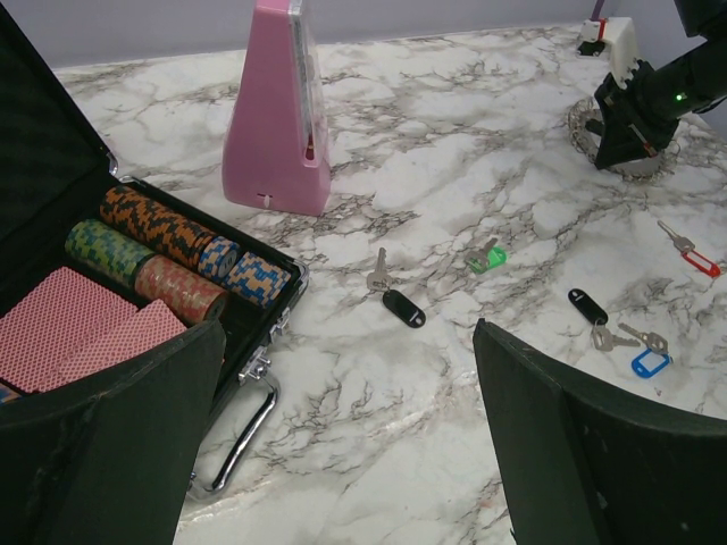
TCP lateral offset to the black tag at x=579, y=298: right 24 centimeters
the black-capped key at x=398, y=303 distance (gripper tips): 29 centimeters
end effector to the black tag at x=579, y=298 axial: 21 centimeters
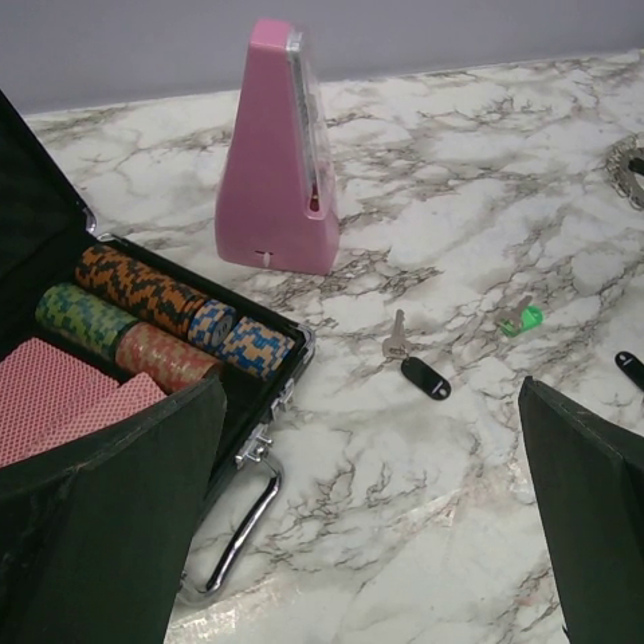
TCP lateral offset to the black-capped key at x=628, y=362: right 23 centimeters
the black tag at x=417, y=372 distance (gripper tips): 30 centimeters
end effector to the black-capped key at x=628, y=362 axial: 21 centimeters
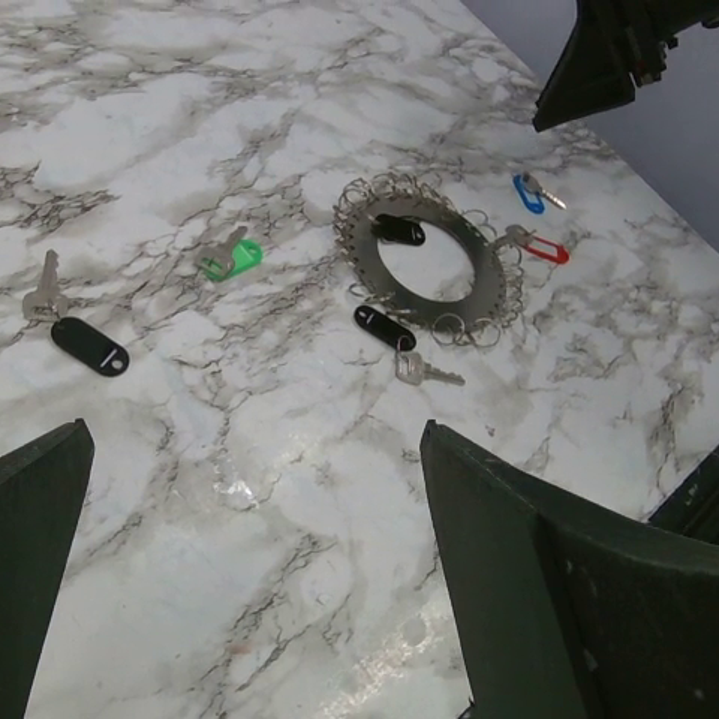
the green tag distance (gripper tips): 28 centimeters
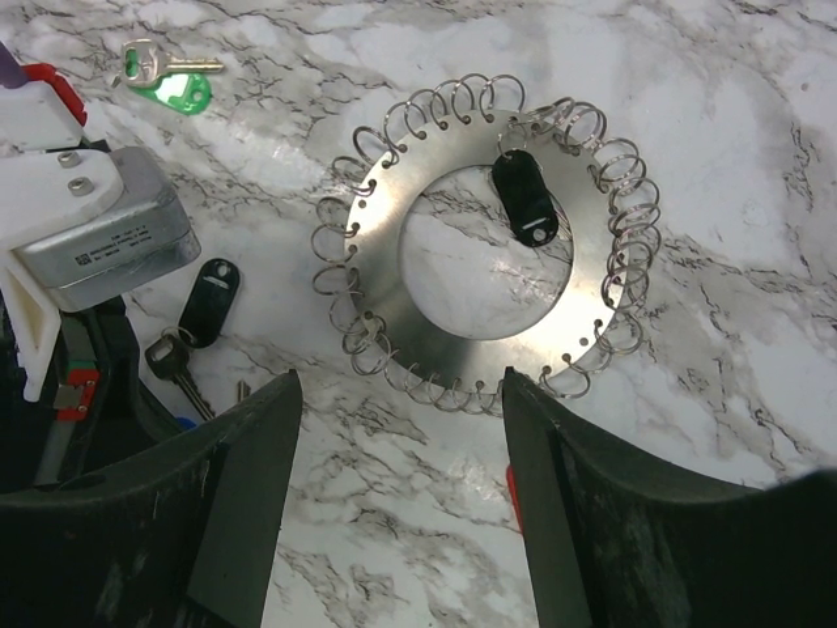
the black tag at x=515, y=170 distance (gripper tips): 14 centimeters
